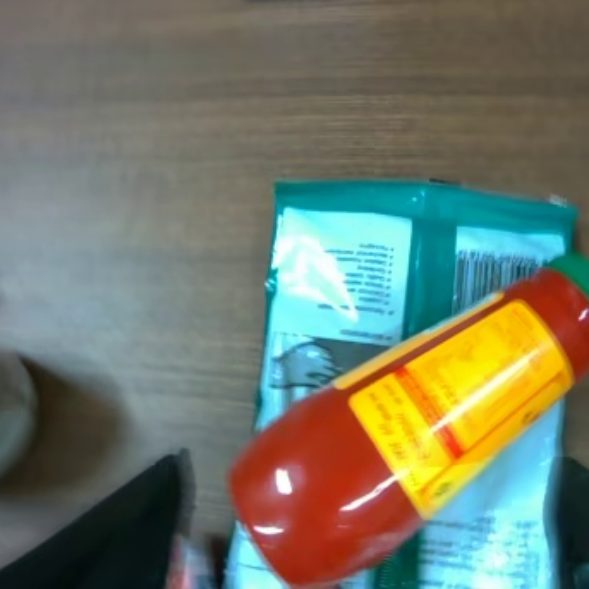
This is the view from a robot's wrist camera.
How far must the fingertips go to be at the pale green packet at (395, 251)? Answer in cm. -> Approximately 16.4 centimeters.
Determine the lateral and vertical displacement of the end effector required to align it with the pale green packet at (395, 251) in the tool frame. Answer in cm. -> Right: 1.1 centimeters, then down: 2.2 centimeters.
